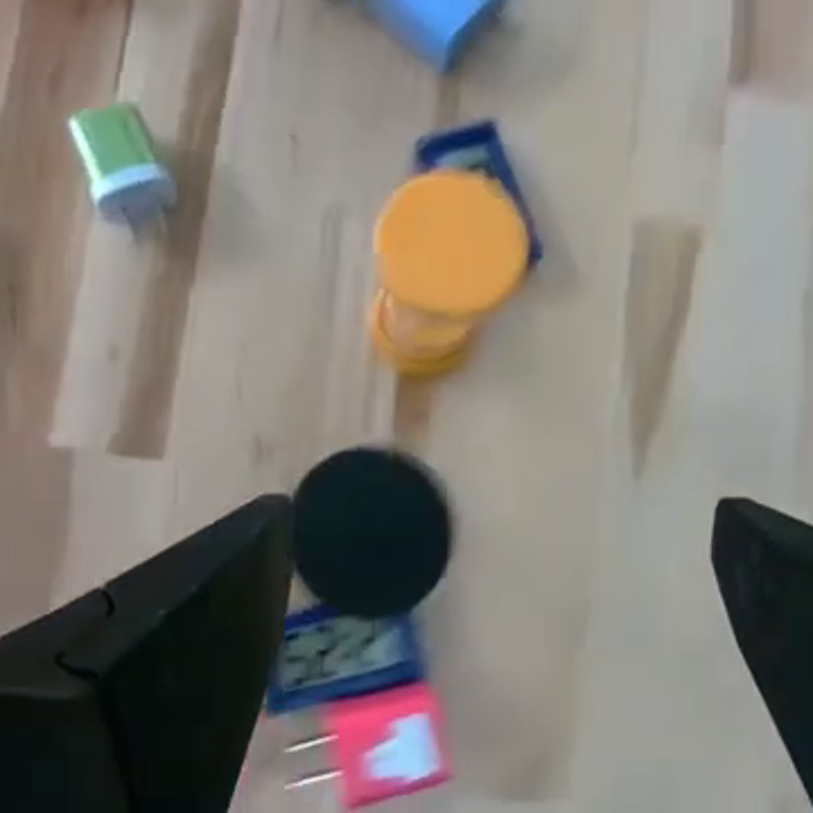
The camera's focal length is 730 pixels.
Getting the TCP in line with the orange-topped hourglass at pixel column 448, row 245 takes 6 mm to the left and 29 mm up.
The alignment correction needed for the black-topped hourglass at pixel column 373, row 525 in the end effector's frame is 26 mm to the left and 40 mm down.
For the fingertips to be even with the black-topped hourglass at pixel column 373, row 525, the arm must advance 78 mm.
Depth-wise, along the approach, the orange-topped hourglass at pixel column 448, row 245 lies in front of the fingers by 117 mm.
